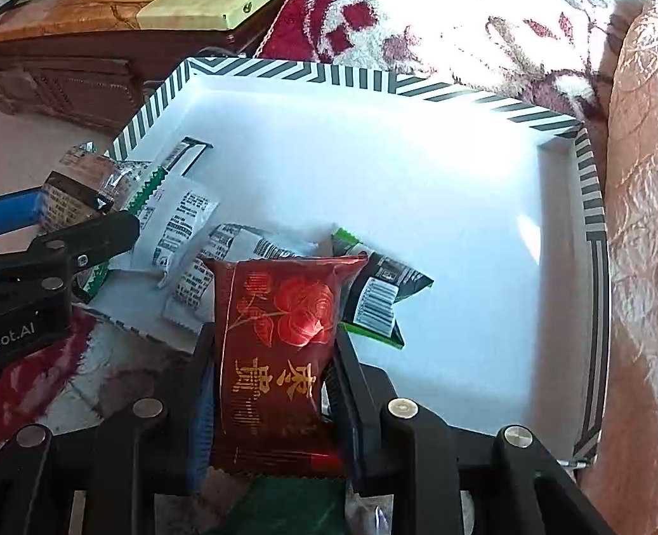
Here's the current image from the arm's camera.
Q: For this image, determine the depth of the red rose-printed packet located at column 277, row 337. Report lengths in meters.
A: ~0.096 m
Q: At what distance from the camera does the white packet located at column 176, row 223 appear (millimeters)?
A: ~220 mm
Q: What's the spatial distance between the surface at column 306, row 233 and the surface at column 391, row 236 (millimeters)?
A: ~50 mm
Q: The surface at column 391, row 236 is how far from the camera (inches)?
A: ~9.0 in
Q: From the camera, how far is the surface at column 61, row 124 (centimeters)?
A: ~96.9 cm
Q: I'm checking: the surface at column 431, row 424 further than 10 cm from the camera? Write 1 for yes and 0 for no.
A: 0
